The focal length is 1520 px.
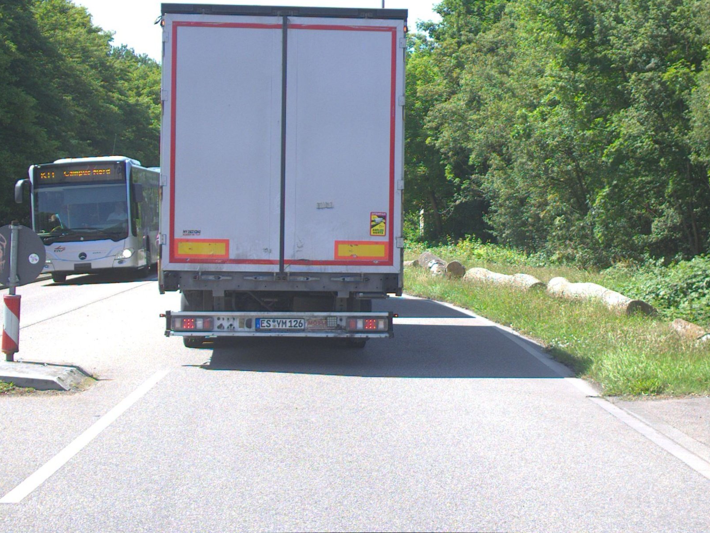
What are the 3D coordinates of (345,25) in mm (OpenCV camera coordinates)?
(-93, -2407, 15309)

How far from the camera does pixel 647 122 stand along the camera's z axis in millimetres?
35272

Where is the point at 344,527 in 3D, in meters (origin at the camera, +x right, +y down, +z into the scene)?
(-0.06, 1.33, 7.79)

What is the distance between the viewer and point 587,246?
44834 mm

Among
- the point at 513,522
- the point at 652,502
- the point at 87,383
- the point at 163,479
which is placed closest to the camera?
the point at 513,522

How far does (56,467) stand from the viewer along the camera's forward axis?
31.4ft

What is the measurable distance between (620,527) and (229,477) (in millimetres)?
2542

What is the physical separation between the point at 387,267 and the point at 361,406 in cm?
281

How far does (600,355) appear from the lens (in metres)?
16.5

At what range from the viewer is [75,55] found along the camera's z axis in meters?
73.8

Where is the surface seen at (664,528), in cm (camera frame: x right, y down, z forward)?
(162, 136, 794)

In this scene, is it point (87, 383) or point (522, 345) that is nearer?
point (87, 383)

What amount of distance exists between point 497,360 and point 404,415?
202 inches

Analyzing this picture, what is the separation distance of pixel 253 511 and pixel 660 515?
2226mm

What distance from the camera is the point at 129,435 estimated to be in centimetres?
1097

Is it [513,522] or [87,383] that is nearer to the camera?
[513,522]

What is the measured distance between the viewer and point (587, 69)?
3909cm

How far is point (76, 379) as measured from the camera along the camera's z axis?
13.8m

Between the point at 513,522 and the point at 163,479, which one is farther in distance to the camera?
the point at 163,479

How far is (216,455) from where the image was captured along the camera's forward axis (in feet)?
33.4

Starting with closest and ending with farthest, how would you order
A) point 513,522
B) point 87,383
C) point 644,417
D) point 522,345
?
point 513,522
point 644,417
point 87,383
point 522,345

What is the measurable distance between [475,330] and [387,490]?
1312 centimetres

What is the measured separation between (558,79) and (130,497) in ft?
101
